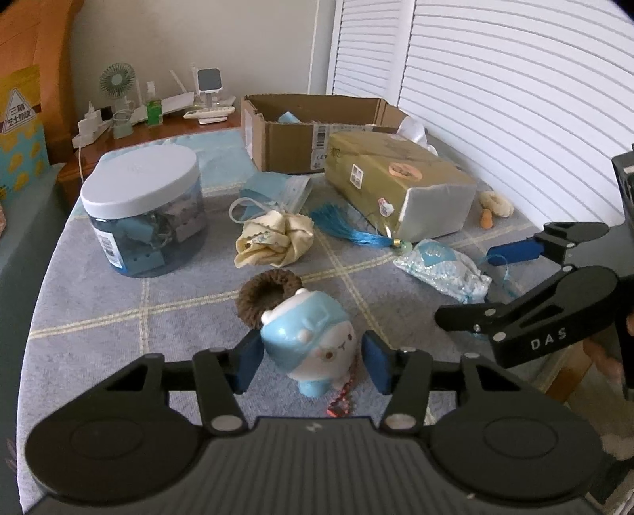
- Point 269,158 vs the crumpled cream cloth located at 274,238, which is nearer the lens? Tell me briefly.
- Looks like the crumpled cream cloth located at 274,238.
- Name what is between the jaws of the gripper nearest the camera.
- A blue and white toy
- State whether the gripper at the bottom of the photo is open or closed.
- The gripper is open.
- Which is farther away in this picture, the lidded jar located at 145,210 or the blue-and-white squishy animal toy located at 311,341? Answer in a sentence.
- The lidded jar lies farther out.
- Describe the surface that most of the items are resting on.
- A table covered with a grey checked cloth
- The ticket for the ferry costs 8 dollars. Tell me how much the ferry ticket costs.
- The ferry ticket costs 8 dollars.
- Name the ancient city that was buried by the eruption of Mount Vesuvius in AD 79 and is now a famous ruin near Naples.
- Pompeii
